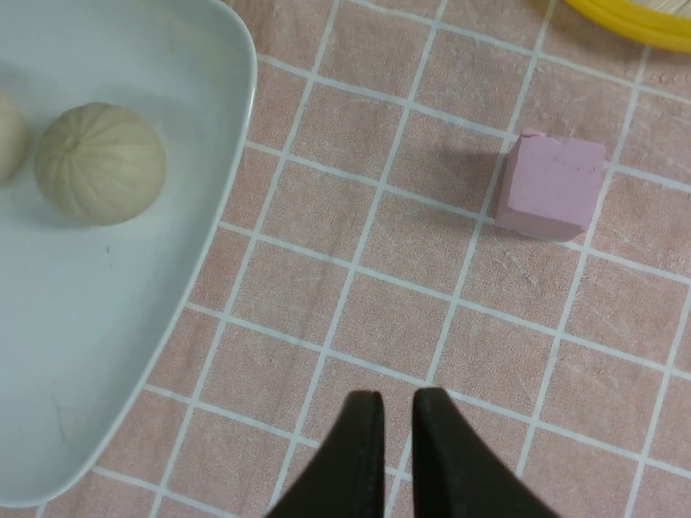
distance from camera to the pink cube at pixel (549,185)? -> Around 26.2cm.
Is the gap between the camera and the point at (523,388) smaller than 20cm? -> no
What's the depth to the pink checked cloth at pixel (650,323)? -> It's about 28.5cm away.
